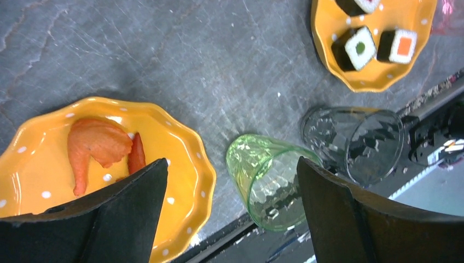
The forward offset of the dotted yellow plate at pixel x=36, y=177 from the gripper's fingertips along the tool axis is 2.2 cm.
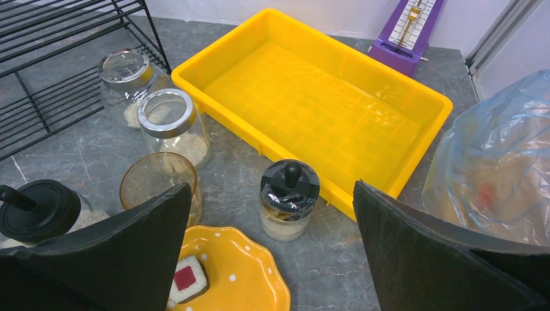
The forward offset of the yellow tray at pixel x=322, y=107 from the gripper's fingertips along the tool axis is 29.1 cm.
